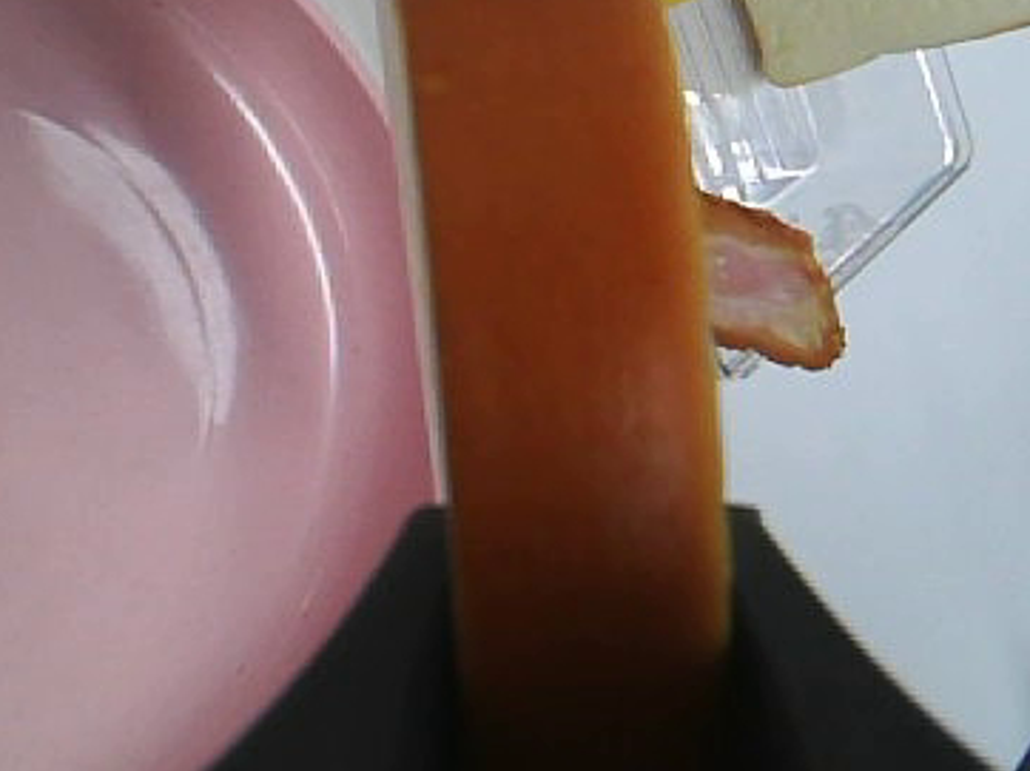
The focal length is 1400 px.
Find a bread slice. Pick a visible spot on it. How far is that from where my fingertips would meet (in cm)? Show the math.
Where the fingertips would meet: at (571, 605), depth ≈ 12.1 cm
Bread slice: at (530, 55), depth ≈ 9.2 cm
Forward = object depth - fingertip depth = 9.2 - 12.1 = -2.9 cm
Right of the fingertips ≈ -0.3 cm
Down from the fingertips ≈ -4.4 cm
Distance = sqrt(forward^2 + right^2 + down^2) = sqrt((-2.9)^2 + (-0.3)^2 + (-4.4)^2) = 5.3 cm
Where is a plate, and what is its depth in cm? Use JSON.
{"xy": [49, 419], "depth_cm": 27.6}
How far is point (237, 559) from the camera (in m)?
0.299
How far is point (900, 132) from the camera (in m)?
0.442
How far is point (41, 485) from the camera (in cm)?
27.5
